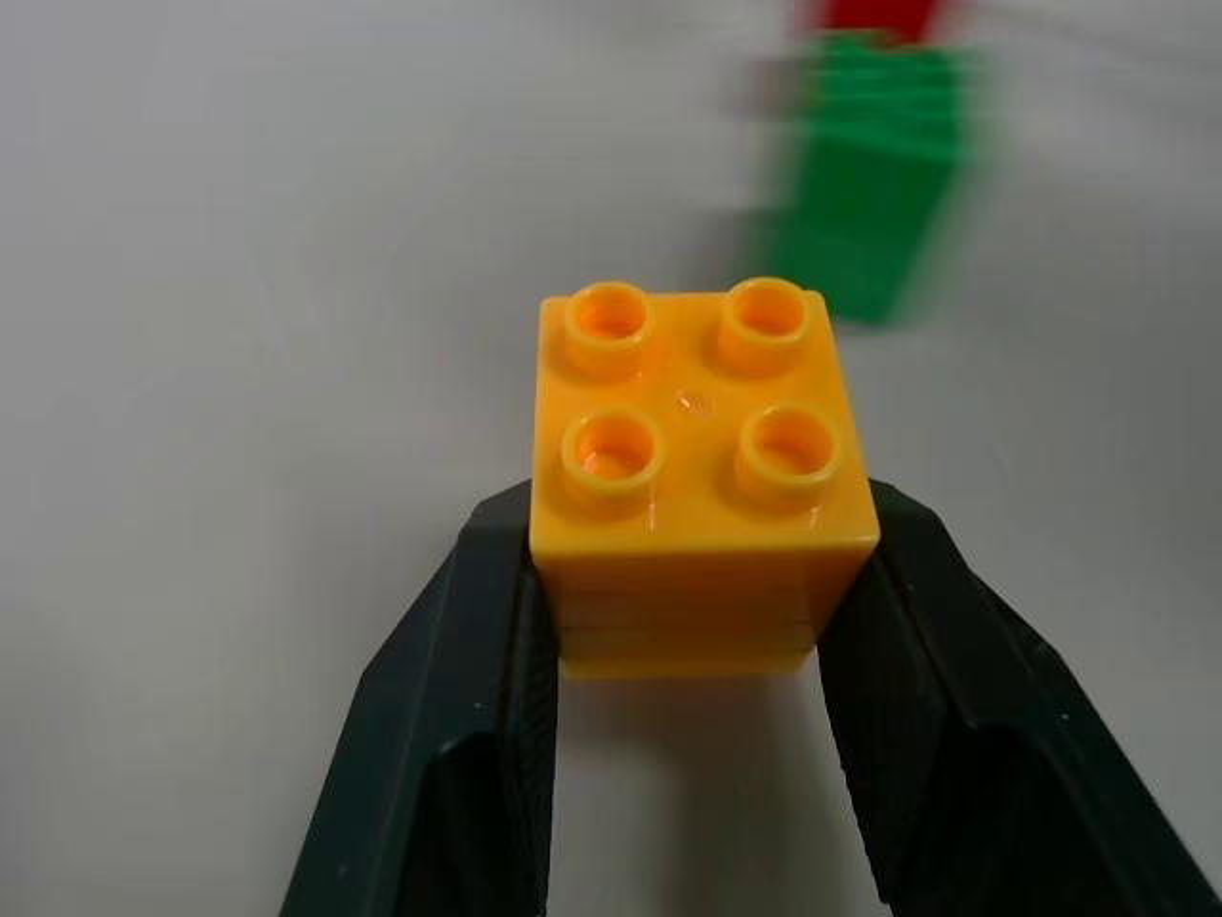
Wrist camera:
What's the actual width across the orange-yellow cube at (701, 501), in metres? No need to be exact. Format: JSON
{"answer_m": 0.03}

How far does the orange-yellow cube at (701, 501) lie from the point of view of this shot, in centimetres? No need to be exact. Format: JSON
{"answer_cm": 7}

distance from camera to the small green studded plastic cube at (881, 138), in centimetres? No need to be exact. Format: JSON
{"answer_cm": 12}

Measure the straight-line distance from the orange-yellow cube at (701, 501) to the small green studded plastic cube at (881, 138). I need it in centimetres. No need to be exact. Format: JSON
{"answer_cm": 8}

